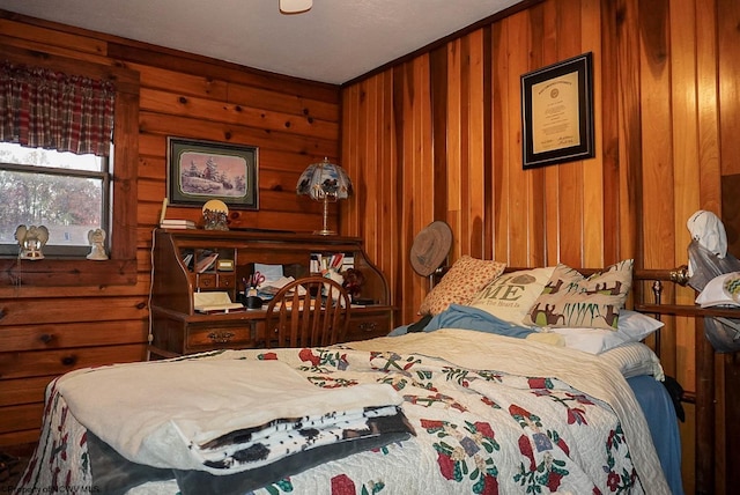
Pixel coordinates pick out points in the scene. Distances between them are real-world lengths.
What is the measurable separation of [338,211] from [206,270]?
1.31 metres

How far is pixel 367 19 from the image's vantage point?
2.88 metres

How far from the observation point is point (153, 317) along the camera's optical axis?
314 centimetres

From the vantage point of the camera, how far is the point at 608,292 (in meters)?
1.99

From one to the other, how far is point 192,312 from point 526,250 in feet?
5.55

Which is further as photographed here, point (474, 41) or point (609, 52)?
point (474, 41)

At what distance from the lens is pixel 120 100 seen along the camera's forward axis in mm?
3152

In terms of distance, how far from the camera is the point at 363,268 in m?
3.60

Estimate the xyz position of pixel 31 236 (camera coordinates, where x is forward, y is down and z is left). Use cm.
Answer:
(282, -6, 179)

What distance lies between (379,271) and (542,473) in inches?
91.9

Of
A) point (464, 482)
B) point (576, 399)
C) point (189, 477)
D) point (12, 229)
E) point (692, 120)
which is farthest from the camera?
point (12, 229)

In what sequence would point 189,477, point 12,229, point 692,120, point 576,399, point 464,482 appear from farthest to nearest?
point 12,229
point 692,120
point 576,399
point 464,482
point 189,477

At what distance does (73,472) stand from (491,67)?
2.62 metres

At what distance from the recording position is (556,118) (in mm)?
2549

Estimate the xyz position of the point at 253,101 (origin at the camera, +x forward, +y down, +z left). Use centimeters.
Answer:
(366, -101, 80)

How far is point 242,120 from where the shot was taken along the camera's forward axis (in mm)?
3609

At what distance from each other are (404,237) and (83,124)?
1992 millimetres

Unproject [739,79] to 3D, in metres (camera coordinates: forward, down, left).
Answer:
(1.95, -0.62, -1.35)

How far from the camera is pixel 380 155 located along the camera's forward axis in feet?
11.9

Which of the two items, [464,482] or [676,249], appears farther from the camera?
[676,249]

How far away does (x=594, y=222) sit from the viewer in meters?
2.39

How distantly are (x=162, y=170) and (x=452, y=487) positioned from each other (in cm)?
284
